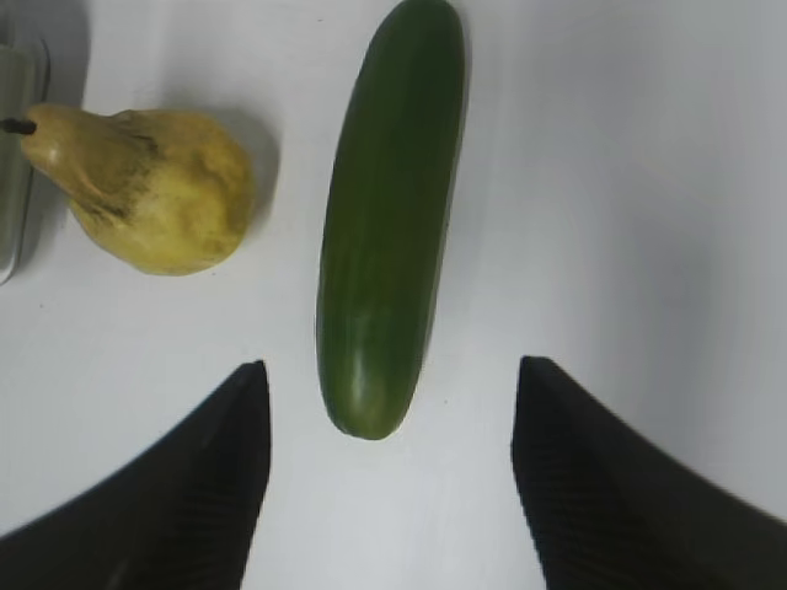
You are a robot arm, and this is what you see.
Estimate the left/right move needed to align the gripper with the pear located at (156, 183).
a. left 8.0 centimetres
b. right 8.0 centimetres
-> a
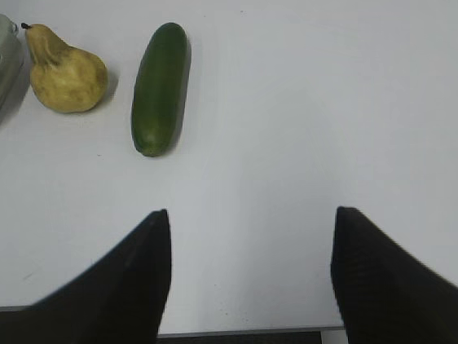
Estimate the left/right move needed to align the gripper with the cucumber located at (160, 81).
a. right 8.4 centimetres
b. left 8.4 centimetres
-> b
